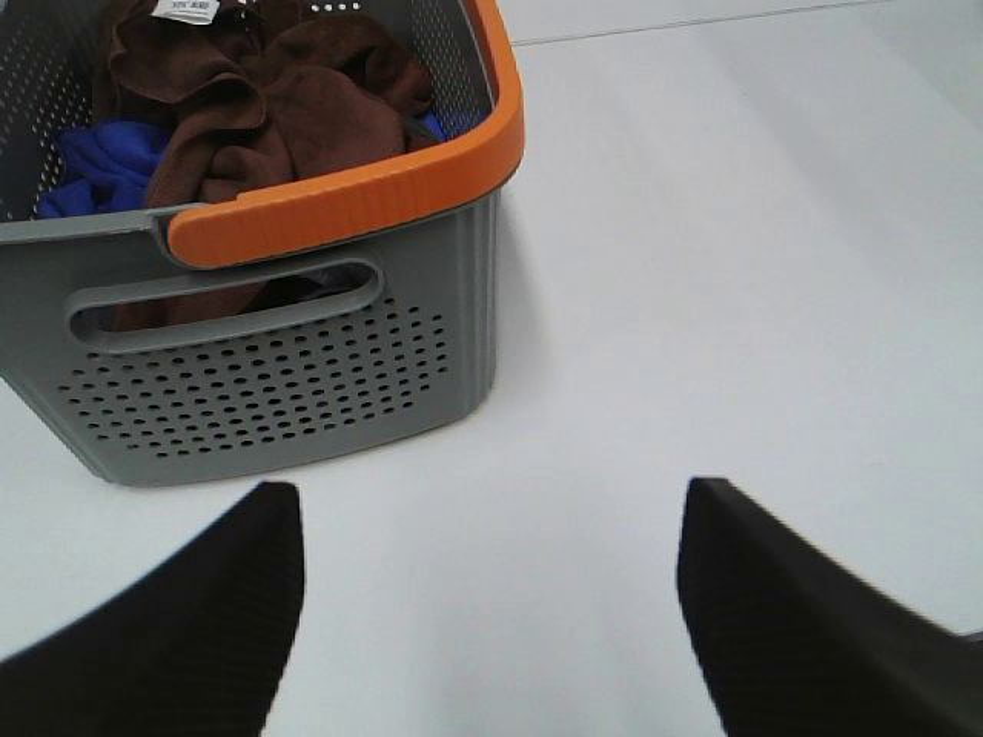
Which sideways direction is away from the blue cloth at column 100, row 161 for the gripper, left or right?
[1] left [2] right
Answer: [2] right
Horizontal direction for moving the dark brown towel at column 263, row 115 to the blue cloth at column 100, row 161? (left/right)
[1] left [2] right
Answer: [1] left
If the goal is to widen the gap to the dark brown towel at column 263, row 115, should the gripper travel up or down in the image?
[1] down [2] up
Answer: [1] down
